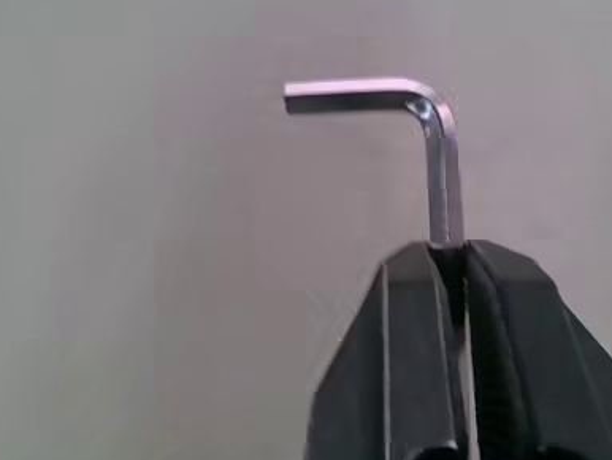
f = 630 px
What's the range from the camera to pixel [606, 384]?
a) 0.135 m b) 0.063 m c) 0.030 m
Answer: b
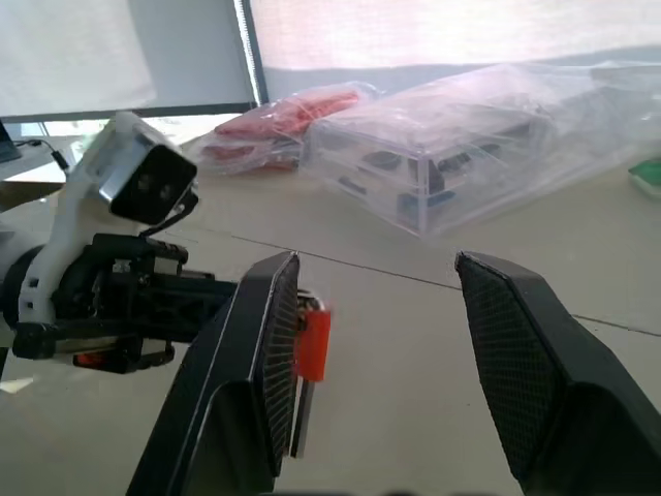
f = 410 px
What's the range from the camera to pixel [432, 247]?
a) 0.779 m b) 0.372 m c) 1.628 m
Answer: b
